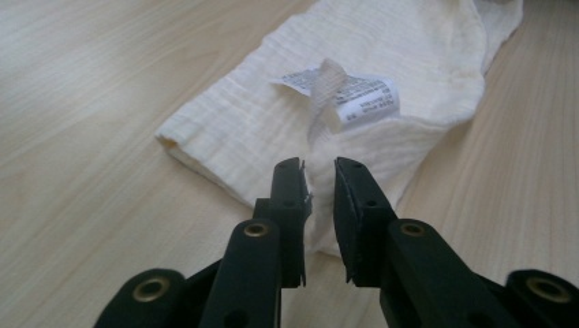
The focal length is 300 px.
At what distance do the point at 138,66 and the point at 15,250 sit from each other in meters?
0.126

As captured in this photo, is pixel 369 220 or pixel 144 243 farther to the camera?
pixel 144 243

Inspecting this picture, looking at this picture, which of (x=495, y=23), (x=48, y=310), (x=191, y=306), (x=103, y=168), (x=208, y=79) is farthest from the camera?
(x=495, y=23)

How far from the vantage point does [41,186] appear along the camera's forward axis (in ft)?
0.484

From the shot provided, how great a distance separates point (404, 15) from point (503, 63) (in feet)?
0.277

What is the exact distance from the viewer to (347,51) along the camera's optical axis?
0.705 ft

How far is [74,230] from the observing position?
13.7cm

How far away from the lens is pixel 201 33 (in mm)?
223

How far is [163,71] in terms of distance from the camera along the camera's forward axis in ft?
0.649

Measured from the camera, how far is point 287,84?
0.181 meters

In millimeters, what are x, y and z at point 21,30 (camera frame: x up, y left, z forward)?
(96, 193, 212)

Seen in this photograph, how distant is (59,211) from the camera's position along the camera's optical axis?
0.142 metres

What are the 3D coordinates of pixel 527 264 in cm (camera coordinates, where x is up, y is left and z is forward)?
(-4.8, -11.5, 14.2)

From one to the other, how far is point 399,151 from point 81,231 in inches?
5.90

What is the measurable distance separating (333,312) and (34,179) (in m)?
0.160

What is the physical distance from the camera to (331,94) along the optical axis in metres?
0.134

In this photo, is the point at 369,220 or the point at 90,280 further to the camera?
the point at 90,280

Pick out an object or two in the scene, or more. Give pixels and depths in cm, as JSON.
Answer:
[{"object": "cream cloth", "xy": [383, 62], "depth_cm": 21.1}]
